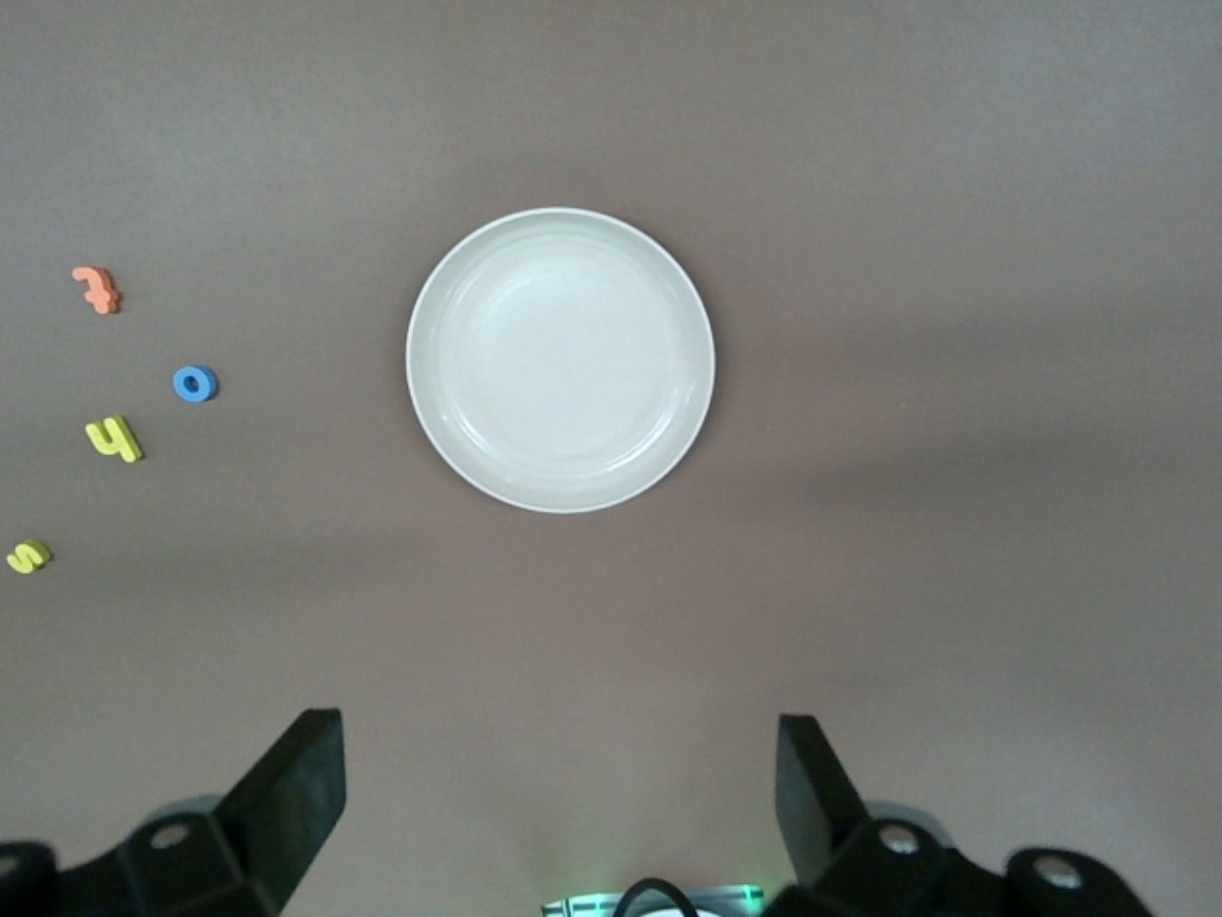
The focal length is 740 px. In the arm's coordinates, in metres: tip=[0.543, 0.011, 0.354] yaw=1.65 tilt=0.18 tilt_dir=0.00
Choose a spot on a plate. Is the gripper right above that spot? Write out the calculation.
Plate: pixel (562, 335)
Going straight down, the gripper lands at: (601, 397)
Offset right in the image ≈ -0.025 m
Offset up in the image ≈ 0.043 m
Image right, in the arm's axes = (cos(yaw), sin(yaw)) = (cos(1.65), sin(1.65)) = (-0.079, 0.997)
Image up, in the arm's axes = (-sin(yaw), cos(yaw)) = (-0.997, -0.079)
Move = offset right × image right + offset up × image up = -0.025 × (-0.079, 0.997) + 0.043 × (-0.997, -0.079) = (-0.041, -0.028) m
Goal = tip + move = (0.543, 0.011) + (-0.041, -0.028) = (0.502, -0.017) m
Length of the move = √((-0.041)² + (-0.028)²) = 0.050 m
Lined up (within 0.02 m)? 0.050 ≥ 0.02, so no
